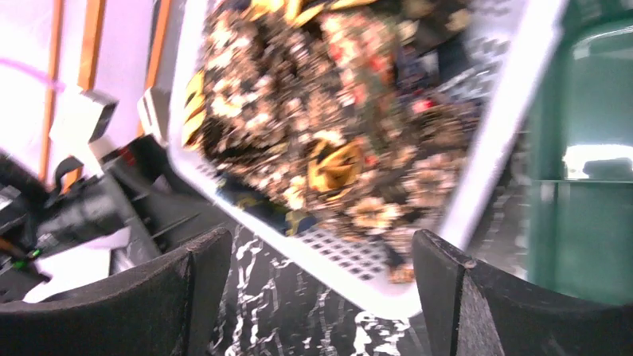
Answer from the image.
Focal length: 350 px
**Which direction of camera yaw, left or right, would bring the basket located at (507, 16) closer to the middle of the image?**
right

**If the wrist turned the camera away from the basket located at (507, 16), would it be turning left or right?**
left

